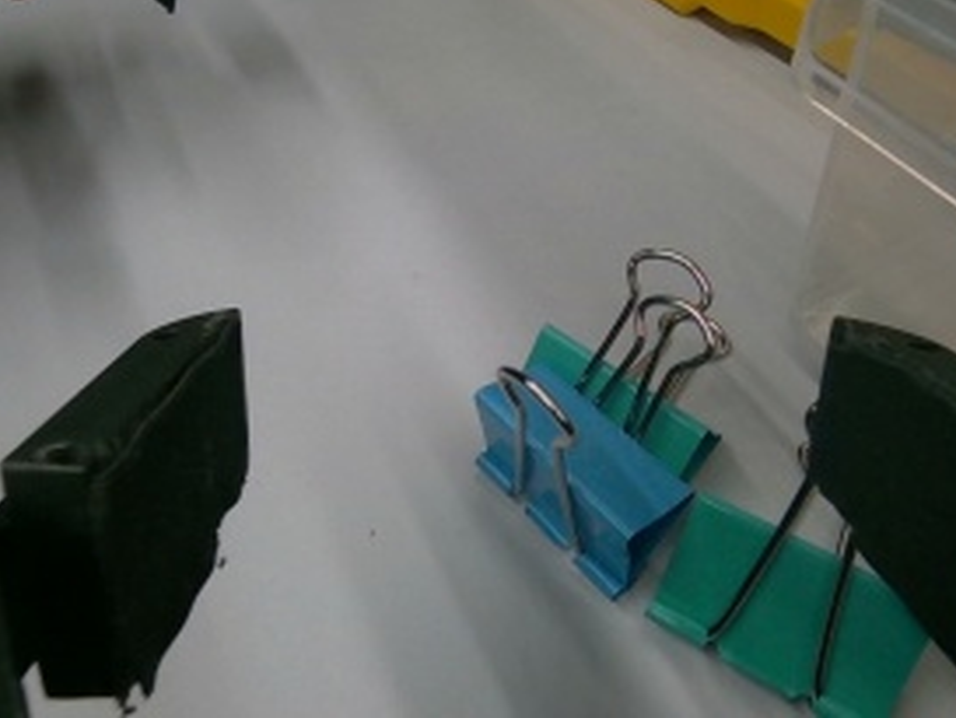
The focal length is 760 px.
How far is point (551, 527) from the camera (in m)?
0.159
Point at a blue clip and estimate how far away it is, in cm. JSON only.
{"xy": [607, 499], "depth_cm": 13.8}
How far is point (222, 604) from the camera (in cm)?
16.1
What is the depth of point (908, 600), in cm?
7.8
